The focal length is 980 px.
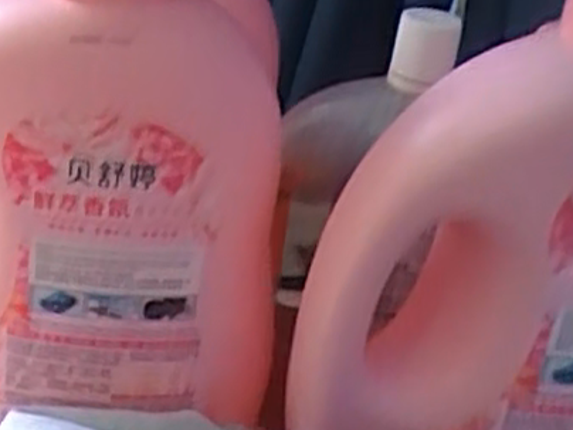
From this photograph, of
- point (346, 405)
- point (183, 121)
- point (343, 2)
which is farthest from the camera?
point (343, 2)

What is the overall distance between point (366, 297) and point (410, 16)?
6.85 inches

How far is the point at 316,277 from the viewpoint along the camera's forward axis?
1.536ft

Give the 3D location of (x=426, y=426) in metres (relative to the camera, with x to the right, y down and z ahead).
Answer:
(0.068, 0.104, 0.502)

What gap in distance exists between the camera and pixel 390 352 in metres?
0.50

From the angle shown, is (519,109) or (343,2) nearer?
(519,109)

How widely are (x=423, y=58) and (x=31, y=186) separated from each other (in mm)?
223

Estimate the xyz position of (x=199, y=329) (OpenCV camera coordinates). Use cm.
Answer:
(-4.5, 5.9, 51.0)

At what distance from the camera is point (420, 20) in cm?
56.0

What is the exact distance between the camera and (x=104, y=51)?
0.43 metres

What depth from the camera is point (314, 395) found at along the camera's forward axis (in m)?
0.49

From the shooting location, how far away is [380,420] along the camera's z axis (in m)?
0.50

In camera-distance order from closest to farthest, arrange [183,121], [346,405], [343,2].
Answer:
[183,121], [346,405], [343,2]

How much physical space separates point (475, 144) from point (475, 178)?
0.052ft

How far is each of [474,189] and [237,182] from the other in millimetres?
117

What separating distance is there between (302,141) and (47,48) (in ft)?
0.61

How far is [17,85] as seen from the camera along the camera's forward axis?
45.5 cm

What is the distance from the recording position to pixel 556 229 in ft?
1.50

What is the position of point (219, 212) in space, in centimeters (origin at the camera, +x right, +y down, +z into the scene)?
(-3.4, -0.1, 49.4)

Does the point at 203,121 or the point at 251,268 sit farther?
the point at 251,268

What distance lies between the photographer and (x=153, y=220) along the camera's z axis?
0.47 metres

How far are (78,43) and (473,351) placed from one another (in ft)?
0.78

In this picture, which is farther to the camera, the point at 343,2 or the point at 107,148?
the point at 343,2
